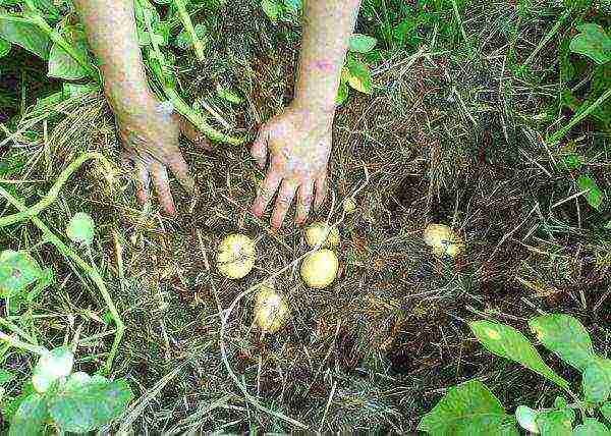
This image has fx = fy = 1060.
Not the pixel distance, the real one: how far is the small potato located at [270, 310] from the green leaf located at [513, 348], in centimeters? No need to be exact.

About 35 centimeters.

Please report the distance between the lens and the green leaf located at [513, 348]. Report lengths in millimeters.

About 1218 millimeters.

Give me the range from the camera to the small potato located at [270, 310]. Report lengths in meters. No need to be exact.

About 1.41 meters.

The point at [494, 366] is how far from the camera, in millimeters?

About 1360 millimeters.

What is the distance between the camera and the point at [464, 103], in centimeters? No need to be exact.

About 145 centimeters.

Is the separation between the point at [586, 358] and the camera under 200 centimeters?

Yes.

